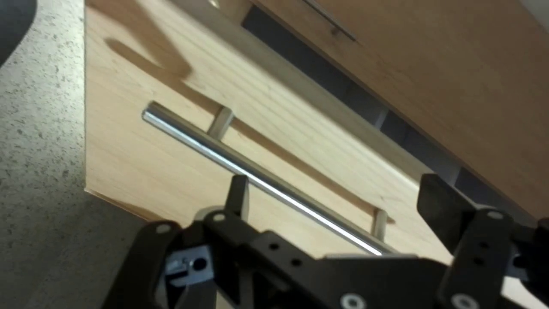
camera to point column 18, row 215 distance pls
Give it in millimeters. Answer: approximately 632 millimeters
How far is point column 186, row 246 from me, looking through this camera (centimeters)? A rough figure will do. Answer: approximately 11 centimeters
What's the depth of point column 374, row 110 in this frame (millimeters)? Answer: approximately 620 millimeters
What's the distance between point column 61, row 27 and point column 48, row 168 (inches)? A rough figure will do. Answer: approximately 12 inches
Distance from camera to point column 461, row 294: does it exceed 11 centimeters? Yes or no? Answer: no
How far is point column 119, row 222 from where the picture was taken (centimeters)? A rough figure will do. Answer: approximately 71 centimeters
